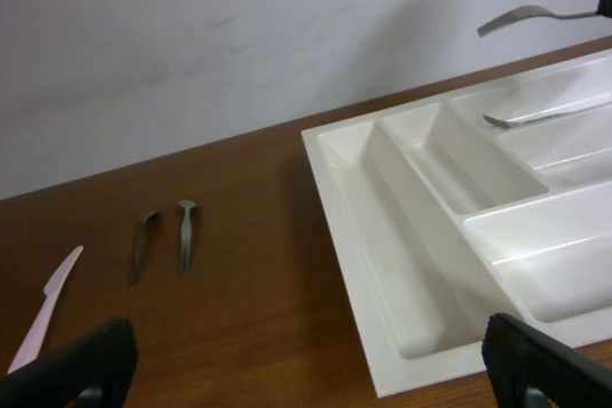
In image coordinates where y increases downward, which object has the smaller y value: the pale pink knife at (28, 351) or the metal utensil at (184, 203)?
the metal utensil
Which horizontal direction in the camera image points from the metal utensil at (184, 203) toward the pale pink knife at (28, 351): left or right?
left
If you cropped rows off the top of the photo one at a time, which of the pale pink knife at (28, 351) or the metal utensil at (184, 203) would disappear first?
the metal utensil
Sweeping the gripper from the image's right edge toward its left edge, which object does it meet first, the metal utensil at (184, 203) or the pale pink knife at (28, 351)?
the metal utensil
